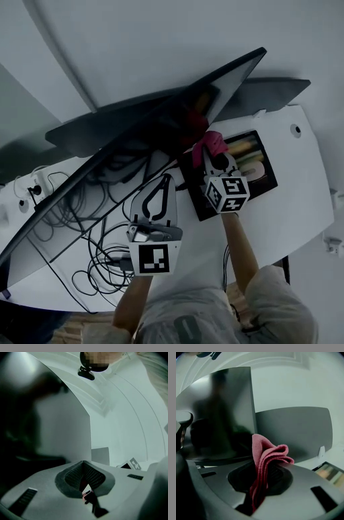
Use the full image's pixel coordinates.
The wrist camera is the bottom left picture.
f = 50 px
**Question:** Find the distance between point (111, 414) and the camera. Answer in a sentence.
**Answer:** It's about 29.0 inches away.

**Question:** depth of point (122, 439)
Tell me briefly.
**Answer:** 25.2 inches, roughly.

**Question:** Which one's nearer, point (120, 430) or point (101, 413)? Answer in a sentence.
**Answer:** Point (120, 430) is nearer the lens.

**Question:** distance from camera to point (99, 407)? Answer in a sentence.
**Answer:** It's 33.7 inches away.

**Question:** What distance separates point (110, 430) from the camera? Tell me briefly.
**Answer:** 30.2 inches, roughly.

**Question:** Depth reading at point (106, 427)? Tell me briefly.
**Answer:** Maybe 31.9 inches.

**Question:** Roughly how far is point (101, 413) from point (122, 439) in the actual scene? Tell me briefly.
**Answer:** Approximately 22.8 inches.

